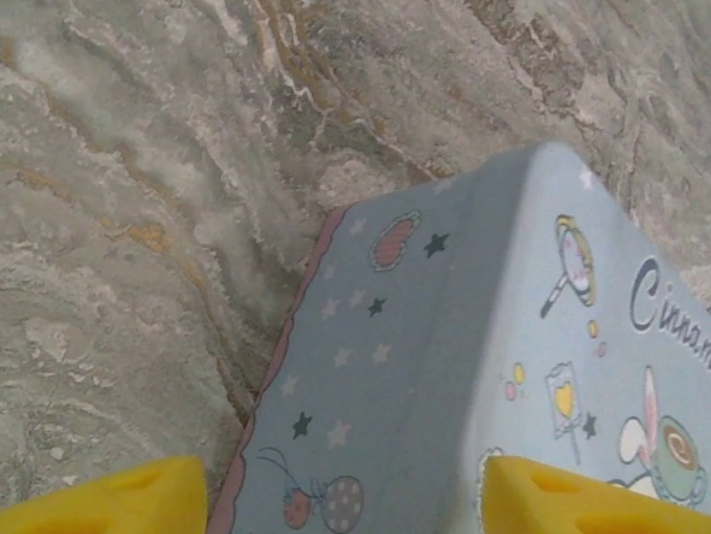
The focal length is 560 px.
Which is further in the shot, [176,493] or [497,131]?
[497,131]

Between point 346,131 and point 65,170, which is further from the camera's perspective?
point 346,131

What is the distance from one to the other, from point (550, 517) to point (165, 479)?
52 millimetres

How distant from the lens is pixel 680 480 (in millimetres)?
155

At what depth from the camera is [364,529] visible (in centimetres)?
10.3

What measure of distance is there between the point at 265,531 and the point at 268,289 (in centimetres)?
6.5

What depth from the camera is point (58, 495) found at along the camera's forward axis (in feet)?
0.24

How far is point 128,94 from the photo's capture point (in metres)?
0.14

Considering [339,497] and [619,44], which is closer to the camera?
[339,497]

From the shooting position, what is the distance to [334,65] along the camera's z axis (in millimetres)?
184

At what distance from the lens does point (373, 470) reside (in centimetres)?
10.9

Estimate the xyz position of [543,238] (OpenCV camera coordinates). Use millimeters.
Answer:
(39, -6, 119)

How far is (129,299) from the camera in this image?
13.3 cm

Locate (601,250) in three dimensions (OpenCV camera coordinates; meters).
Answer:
(0.058, -0.004, 0.134)

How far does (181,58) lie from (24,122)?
45mm

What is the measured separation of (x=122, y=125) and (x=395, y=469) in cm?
10.3

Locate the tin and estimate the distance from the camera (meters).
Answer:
(470, 405), 0.102 meters

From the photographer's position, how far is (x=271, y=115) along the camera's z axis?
166 mm
